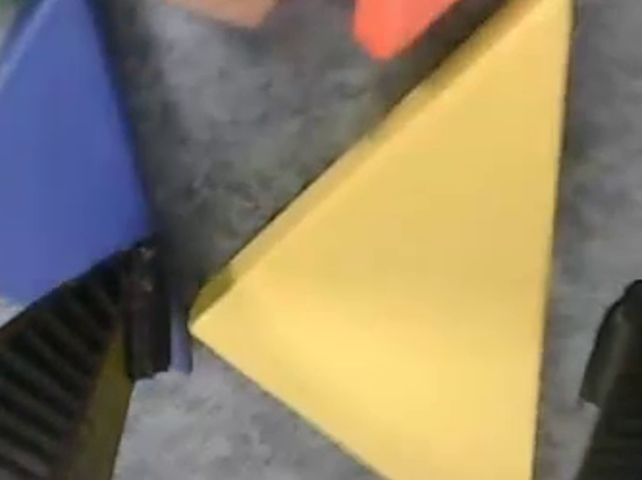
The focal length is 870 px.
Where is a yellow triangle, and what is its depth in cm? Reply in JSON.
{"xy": [446, 243], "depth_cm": 11.7}
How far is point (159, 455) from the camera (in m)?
0.15
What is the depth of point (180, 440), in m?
0.15
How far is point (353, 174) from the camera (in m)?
0.11
